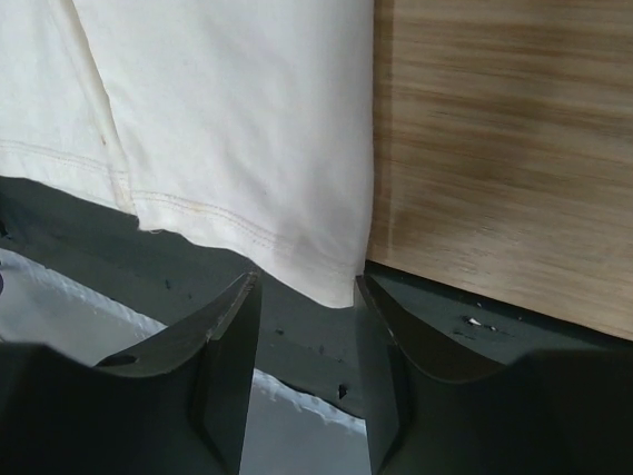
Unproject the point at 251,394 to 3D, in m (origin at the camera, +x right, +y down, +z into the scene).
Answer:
(-0.041, 0.101, 0.280)

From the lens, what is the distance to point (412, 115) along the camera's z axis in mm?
117

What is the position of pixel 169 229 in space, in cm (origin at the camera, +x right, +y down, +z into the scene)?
(-6.6, -0.4, 19.6)

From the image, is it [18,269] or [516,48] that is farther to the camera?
[18,269]

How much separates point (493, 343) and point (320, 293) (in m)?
0.063

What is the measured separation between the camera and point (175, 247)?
0.715 ft

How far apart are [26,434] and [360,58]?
10.5 cm

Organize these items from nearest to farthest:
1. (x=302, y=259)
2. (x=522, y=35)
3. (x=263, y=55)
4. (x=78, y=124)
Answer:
(x=522, y=35), (x=263, y=55), (x=302, y=259), (x=78, y=124)

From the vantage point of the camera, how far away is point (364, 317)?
0.124 m

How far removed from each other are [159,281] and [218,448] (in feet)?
0.578

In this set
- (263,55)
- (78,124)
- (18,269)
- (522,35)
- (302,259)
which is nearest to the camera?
(522,35)

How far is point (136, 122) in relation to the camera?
0.173m

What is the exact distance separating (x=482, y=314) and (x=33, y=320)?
46.7cm

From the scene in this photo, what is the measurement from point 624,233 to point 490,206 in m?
0.033

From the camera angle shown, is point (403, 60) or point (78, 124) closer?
point (403, 60)

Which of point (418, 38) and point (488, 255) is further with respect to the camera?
point (488, 255)

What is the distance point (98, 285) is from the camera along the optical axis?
0.978 ft

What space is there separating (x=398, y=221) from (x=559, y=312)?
5.6 centimetres

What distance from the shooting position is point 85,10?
5.91 inches

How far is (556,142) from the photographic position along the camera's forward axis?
0.104 metres

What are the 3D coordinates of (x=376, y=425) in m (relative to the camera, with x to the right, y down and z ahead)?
(0.014, 0.043, 0.100)

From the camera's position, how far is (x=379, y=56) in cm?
11.1

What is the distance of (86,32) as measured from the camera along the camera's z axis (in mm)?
156
